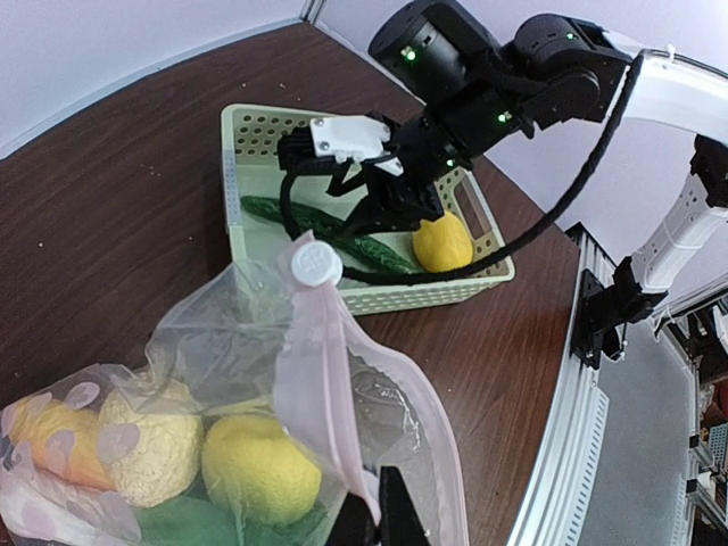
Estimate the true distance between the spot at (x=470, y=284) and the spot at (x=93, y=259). About 0.377 metres.
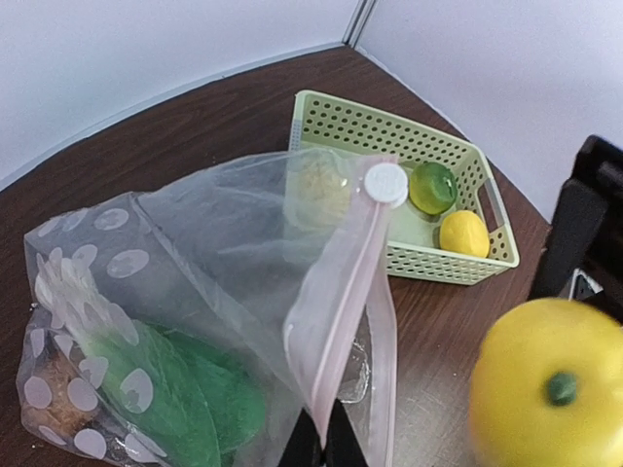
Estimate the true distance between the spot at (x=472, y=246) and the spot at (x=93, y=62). About 0.539 metres.
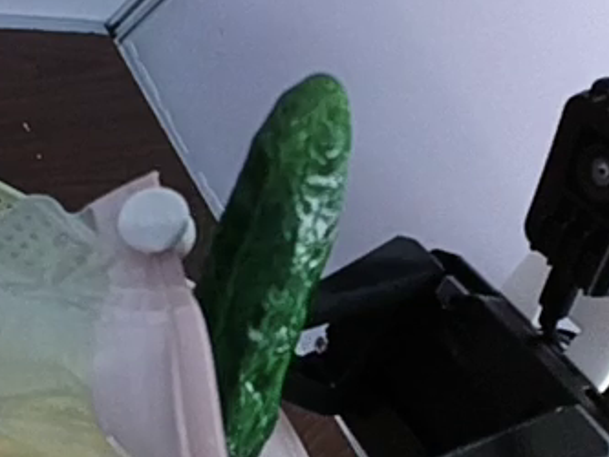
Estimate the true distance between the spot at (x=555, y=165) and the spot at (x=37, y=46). About 0.623 metres.
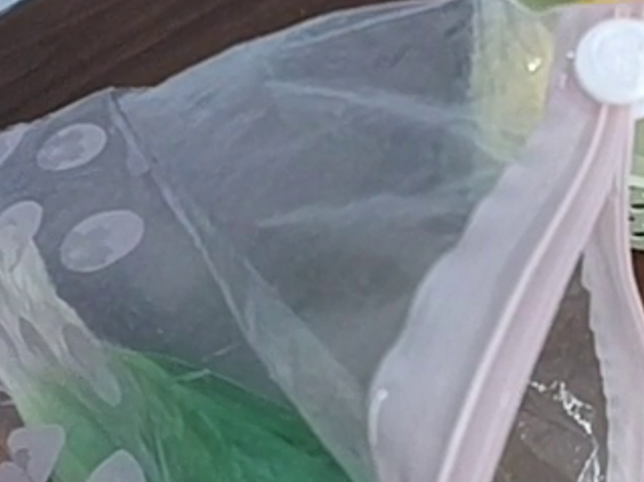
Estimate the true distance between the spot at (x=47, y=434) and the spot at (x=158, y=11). About 0.271 metres.
